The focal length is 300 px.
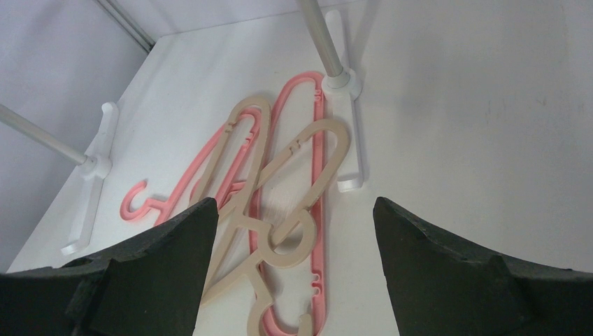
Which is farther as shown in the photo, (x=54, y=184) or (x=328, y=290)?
(x=54, y=184)

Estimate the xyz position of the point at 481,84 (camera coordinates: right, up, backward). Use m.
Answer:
(0.235, 0.108, -0.386)

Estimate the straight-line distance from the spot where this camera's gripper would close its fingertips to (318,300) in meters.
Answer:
0.22

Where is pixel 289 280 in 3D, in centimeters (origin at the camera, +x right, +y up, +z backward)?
(-1.1, -13.3, -35.7)

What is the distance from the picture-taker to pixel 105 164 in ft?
2.01

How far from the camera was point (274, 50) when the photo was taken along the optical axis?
59.8cm

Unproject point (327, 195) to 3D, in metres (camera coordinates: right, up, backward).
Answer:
(0.037, -0.036, -0.392)

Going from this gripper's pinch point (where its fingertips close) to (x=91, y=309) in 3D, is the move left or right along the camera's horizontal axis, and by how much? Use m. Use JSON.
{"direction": "left", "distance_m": 0.039}

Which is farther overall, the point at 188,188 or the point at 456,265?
the point at 188,188

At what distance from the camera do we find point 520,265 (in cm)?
6.8

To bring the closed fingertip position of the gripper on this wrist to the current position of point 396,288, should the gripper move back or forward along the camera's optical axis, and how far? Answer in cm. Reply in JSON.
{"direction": "back", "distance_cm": 3.4}

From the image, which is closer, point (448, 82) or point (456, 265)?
point (456, 265)

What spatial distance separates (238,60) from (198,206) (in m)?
0.57

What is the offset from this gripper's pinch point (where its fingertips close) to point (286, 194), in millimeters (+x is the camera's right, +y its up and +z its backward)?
(-16, -20, -269)

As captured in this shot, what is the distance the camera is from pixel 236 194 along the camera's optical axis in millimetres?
448

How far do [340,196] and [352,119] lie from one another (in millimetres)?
109

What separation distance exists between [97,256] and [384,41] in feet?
1.67

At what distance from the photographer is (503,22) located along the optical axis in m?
0.42

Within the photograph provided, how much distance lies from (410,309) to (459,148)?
0.997ft

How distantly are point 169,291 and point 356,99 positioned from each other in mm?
407

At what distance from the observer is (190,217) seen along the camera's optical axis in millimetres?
113

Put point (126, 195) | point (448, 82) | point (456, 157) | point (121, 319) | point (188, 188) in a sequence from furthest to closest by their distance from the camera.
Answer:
point (126, 195), point (188, 188), point (448, 82), point (456, 157), point (121, 319)

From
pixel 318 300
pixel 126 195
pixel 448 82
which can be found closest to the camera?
pixel 318 300

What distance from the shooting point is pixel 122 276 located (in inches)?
2.66

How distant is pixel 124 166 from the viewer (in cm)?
60.5

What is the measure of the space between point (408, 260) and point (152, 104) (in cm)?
70.7

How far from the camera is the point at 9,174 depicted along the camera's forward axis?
25.10 inches
